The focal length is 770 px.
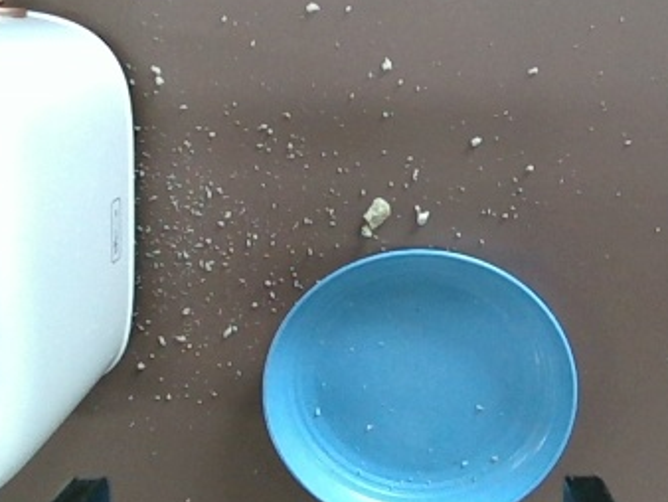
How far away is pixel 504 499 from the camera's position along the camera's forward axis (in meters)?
0.505

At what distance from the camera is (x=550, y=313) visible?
459 mm

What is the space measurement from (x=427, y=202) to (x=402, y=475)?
7.49 inches

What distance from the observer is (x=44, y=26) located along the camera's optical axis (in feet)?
1.334

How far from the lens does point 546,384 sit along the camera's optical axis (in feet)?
1.587

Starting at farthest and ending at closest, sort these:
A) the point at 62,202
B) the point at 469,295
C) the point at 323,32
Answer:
1. the point at 469,295
2. the point at 323,32
3. the point at 62,202

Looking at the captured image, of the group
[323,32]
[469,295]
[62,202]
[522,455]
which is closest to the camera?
[62,202]

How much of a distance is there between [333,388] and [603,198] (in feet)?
0.696

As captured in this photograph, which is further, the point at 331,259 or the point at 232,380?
the point at 232,380

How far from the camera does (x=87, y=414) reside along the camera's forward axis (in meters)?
0.538

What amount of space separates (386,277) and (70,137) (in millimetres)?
199

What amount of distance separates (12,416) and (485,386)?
11.01 inches

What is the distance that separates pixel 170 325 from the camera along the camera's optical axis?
0.511 meters

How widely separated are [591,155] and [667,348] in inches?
5.52

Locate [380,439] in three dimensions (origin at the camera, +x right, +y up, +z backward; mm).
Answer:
(32, -126, -520)

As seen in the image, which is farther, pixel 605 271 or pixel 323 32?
pixel 605 271

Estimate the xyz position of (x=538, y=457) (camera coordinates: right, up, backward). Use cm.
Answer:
(13.3, -13.4, -49.7)

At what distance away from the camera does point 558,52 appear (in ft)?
1.425

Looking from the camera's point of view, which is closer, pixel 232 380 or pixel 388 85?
pixel 388 85

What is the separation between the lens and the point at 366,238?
481 mm

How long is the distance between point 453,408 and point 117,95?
286 mm

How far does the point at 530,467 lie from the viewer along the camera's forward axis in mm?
500

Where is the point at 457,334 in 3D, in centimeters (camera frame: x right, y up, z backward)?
(7.9, -5.3, -48.8)
